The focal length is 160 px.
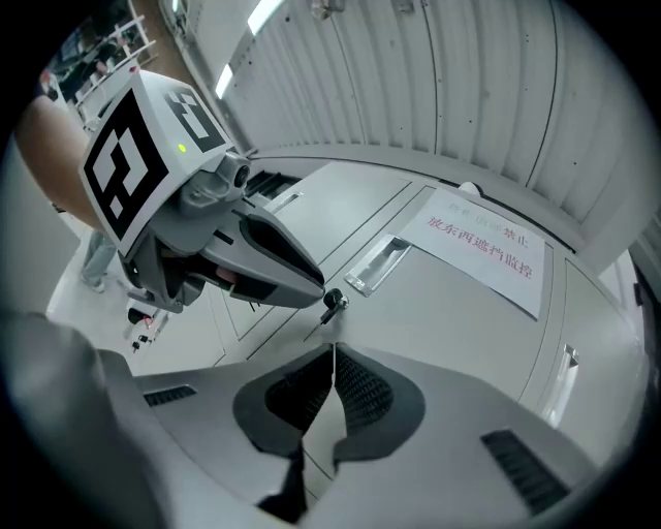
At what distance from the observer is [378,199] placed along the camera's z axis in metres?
0.278

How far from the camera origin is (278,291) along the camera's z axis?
0.107 m

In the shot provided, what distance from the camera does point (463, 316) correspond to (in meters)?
0.135

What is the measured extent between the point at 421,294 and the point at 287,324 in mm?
167

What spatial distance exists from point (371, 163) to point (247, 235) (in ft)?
5.211

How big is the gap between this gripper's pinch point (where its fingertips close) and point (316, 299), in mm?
35

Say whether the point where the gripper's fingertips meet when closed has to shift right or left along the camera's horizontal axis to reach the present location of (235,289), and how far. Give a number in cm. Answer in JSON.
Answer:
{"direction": "left", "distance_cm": 5.8}

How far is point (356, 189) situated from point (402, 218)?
13.5 cm

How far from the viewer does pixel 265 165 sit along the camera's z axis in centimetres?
306.6

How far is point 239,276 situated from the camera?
0.089 meters

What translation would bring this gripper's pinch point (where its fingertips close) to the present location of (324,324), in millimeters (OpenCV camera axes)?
(-3, 16, 70)

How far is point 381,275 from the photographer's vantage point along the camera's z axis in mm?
192

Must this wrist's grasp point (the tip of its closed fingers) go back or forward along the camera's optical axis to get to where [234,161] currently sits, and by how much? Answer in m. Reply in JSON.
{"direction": "back", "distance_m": 0.020}

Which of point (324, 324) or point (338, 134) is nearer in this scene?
point (324, 324)

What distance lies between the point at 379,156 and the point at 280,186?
7.163 feet

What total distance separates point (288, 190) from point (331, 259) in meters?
0.304

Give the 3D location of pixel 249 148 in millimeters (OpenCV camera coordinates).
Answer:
(-2337, -3282, 3447)

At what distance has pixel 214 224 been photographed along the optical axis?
0.079 meters

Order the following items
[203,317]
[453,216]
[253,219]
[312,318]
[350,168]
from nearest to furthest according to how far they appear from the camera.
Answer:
[253,219] → [312,318] → [453,216] → [203,317] → [350,168]

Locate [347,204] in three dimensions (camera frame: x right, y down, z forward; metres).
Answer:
(0.028, -0.122, 0.295)

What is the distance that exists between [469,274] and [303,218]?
0.295m

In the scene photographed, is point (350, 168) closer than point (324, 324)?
No

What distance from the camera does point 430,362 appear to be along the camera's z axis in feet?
0.406

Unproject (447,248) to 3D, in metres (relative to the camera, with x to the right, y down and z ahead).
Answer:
(0.155, -0.023, 0.184)

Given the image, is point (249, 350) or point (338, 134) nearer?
point (249, 350)

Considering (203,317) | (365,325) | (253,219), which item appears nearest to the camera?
(253,219)

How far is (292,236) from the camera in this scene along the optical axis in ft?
0.538
